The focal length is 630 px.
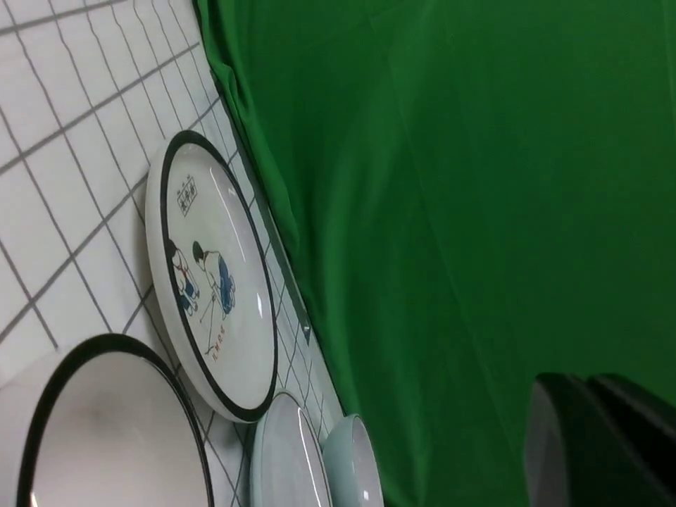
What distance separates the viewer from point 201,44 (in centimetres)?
58.6

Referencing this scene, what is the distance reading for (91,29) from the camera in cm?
37.5

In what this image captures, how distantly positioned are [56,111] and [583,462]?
0.993ft

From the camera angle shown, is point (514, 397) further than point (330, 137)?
Yes

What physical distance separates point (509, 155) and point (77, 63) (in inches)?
17.00

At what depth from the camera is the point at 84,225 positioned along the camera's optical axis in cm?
31.6

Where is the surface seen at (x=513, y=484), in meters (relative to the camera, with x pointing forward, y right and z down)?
(0.824, 0.228, 0.299)

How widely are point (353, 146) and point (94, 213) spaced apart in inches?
13.77

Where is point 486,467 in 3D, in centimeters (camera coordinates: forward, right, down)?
(81.4, 19.0, 27.4)

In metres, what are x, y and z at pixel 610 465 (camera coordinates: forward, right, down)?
(0.088, 0.038, 0.029)

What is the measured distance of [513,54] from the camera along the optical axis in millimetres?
604

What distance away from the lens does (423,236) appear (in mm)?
682

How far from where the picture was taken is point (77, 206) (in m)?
0.314

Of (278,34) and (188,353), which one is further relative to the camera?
(278,34)

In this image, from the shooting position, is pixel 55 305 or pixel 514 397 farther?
pixel 514 397

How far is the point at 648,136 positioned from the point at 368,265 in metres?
0.307

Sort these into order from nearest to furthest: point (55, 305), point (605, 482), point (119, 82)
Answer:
1. point (605, 482)
2. point (55, 305)
3. point (119, 82)

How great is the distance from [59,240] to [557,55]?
48.9 centimetres

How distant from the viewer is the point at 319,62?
1.976ft

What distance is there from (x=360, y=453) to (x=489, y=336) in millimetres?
254

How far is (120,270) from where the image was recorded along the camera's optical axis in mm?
340

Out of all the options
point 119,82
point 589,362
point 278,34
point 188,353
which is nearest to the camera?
point 188,353

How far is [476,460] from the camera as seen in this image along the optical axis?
31.87 inches
